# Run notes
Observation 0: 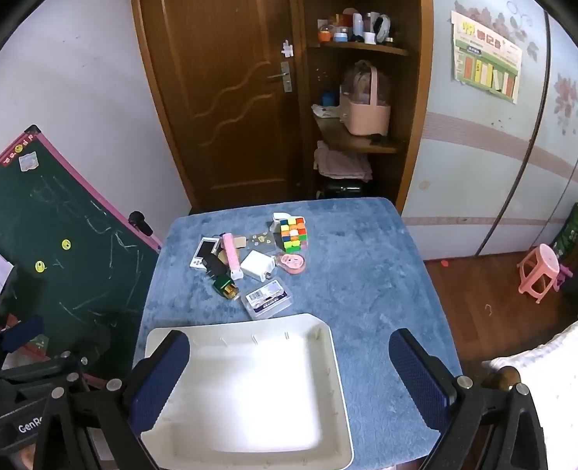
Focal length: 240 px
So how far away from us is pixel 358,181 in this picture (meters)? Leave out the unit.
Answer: 1.164
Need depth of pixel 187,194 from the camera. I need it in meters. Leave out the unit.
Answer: 1.611
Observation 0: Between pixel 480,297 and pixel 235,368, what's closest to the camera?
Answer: pixel 235,368
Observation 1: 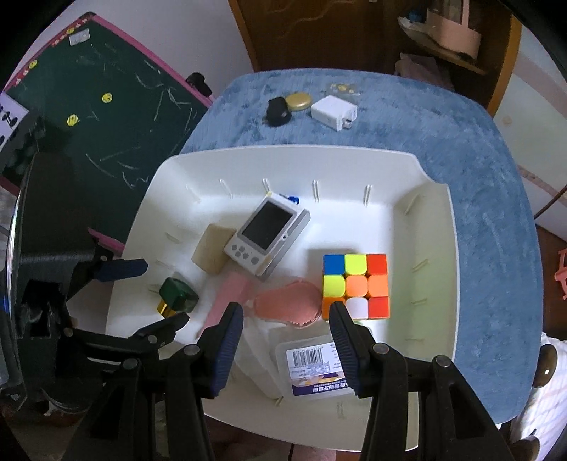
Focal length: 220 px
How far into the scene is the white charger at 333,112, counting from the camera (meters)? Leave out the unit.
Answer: 0.274
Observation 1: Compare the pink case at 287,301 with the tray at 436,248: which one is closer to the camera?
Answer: tray
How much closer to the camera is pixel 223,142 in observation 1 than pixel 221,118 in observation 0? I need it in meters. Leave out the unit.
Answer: 0.936
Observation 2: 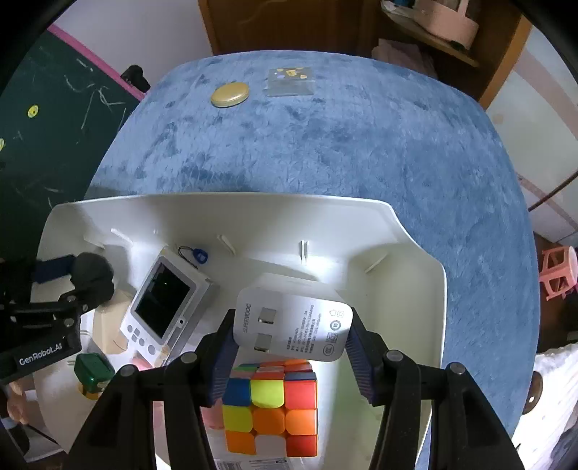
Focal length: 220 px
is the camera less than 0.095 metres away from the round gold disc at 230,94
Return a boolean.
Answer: False
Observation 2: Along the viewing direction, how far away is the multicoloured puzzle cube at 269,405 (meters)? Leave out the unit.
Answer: 0.098
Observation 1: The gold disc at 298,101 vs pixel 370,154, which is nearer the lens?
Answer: pixel 370,154
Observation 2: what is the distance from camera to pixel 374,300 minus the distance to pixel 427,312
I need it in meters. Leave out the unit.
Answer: 0.069
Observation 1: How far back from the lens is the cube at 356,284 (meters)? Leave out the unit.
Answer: 0.163
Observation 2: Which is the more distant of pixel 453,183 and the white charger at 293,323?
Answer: pixel 453,183
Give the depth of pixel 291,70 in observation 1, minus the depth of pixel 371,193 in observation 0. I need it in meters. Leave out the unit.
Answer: -0.789
